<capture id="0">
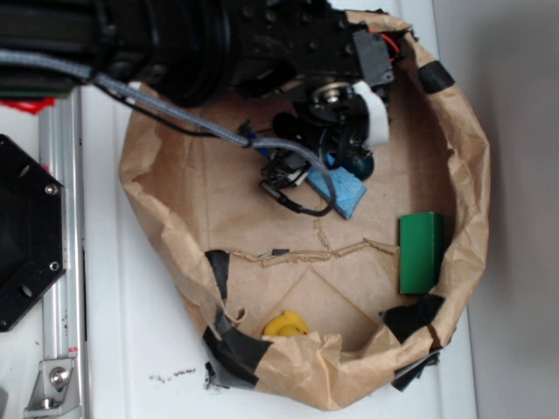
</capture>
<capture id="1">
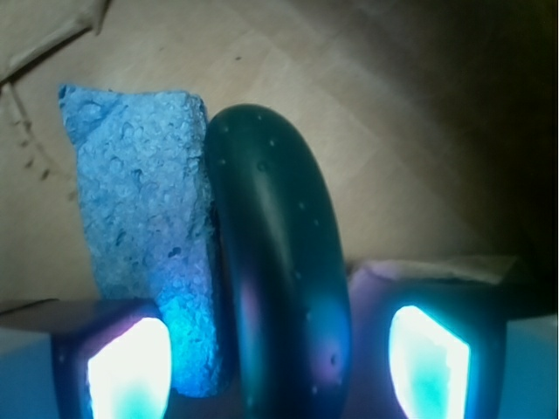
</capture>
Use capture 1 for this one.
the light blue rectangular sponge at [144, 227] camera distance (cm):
7.6
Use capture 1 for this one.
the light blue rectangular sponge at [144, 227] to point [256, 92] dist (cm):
5.7
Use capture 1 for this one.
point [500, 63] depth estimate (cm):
10.0
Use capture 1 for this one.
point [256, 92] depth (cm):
9.6
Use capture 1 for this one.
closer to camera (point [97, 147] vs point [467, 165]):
point [97, 147]
